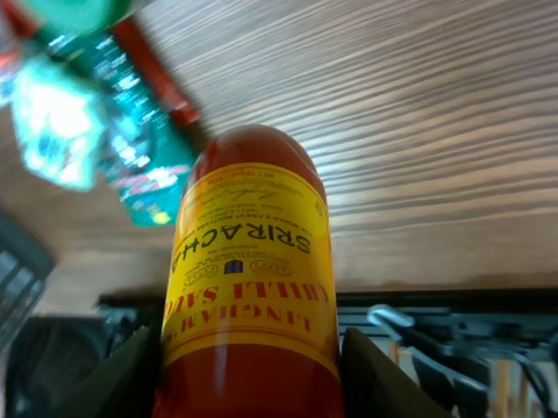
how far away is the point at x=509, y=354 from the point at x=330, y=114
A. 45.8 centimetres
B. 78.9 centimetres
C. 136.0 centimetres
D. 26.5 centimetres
D.
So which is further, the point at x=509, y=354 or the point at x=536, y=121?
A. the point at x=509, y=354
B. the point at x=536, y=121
A.
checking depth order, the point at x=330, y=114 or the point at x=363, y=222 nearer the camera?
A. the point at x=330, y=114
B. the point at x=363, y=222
A.
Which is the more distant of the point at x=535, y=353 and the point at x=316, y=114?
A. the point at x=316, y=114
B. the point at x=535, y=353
B.
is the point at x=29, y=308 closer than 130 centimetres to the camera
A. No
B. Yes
B.
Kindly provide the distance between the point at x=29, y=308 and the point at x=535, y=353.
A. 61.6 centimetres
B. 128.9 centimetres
A.
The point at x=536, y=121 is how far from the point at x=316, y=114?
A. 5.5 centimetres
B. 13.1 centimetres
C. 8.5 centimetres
B.
